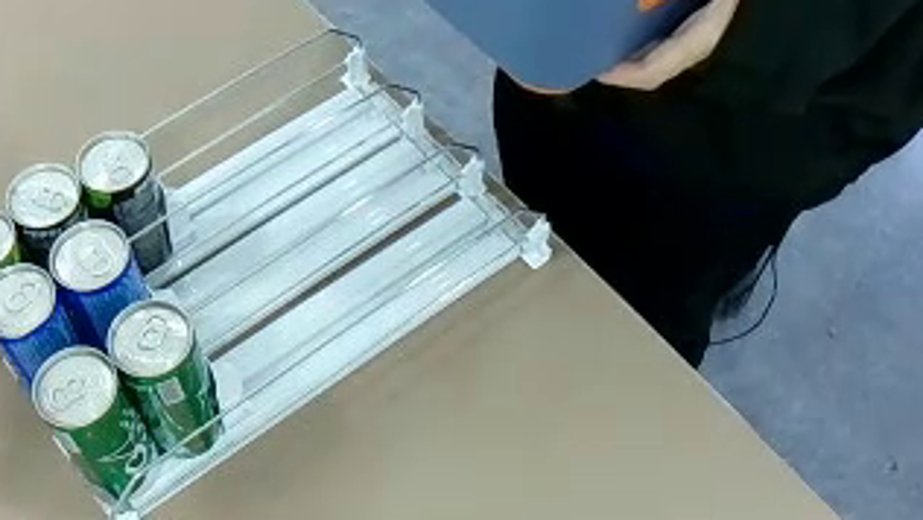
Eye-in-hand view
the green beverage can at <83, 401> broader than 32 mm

yes

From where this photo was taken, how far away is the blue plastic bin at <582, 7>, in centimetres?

I'd estimate 50.3 cm.

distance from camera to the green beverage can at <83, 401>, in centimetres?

The depth is 58.2 cm.

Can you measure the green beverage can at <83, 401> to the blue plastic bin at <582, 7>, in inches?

Around 13.8 in.

